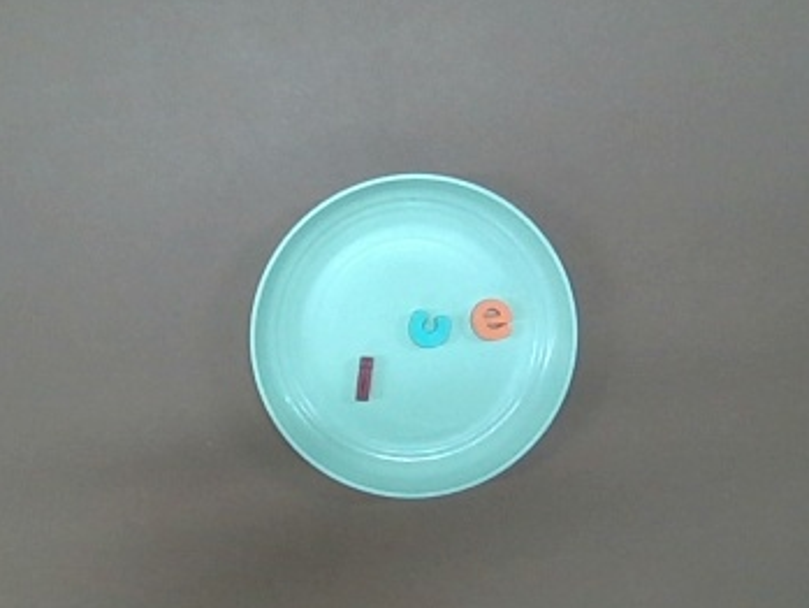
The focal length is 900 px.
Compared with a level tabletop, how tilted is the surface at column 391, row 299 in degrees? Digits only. 1
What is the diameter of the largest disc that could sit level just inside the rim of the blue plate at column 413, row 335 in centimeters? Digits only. 18.6
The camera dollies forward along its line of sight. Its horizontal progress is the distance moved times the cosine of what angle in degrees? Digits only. 83
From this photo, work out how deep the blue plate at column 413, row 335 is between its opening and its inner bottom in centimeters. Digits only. 2.1
